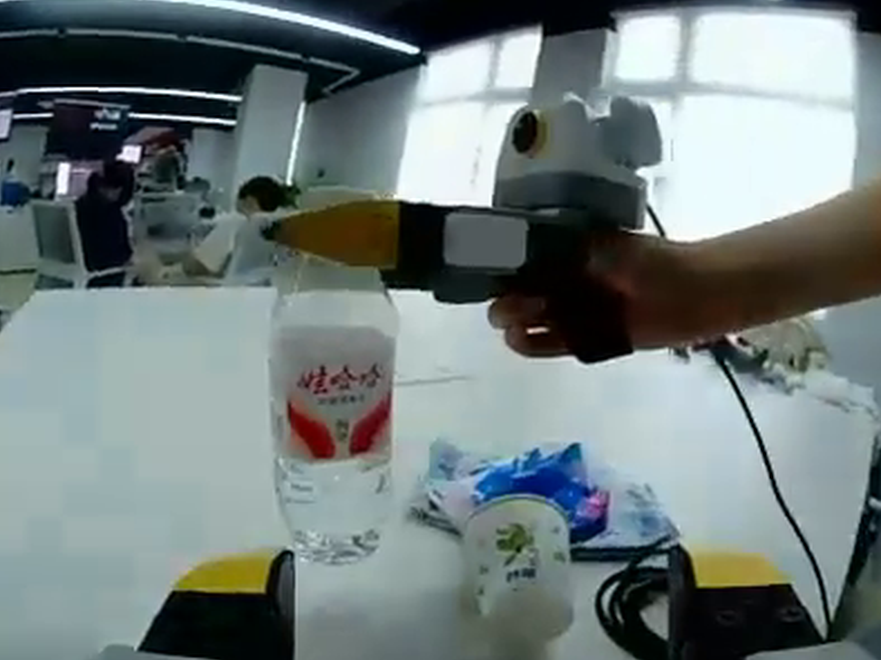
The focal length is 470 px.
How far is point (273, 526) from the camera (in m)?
0.314
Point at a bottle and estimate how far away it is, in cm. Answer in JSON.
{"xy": [334, 314], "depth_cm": 18.2}
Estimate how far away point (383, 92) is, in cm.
487.0
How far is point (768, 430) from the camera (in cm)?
70.8
